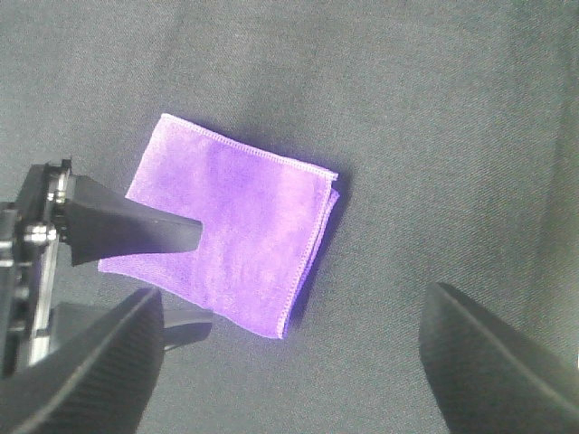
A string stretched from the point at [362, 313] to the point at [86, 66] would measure 31 centimeters.
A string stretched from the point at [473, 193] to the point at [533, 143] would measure 6 centimeters.
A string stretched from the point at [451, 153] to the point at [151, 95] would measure 25 centimeters.
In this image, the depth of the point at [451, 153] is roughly 34 centimeters.
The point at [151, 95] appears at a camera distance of 39 centimeters.
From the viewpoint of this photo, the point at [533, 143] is 33 centimeters away.
